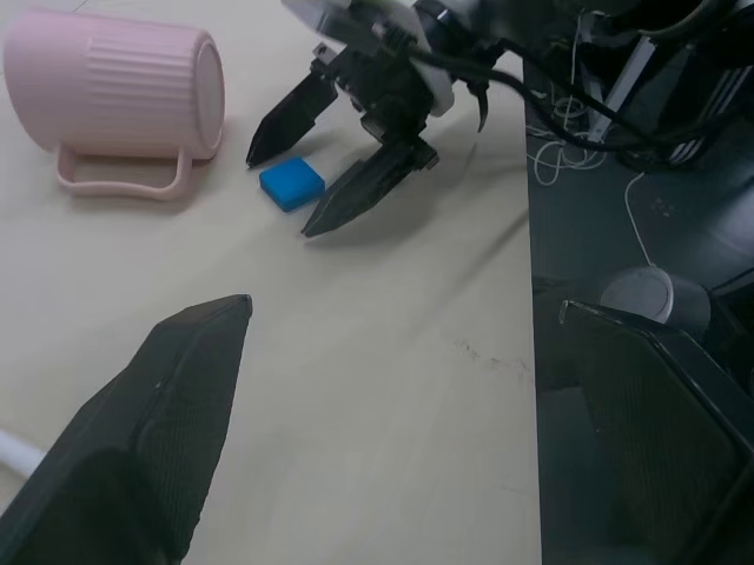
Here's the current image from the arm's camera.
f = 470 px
**Question:** 0.082m wide hole, the small blue block pass or not
1) No
2) Yes
**Answer:** 2)

**Question:** what depth is the small blue block at
1) 0.14m
2) 0.30m
**Answer:** 2)

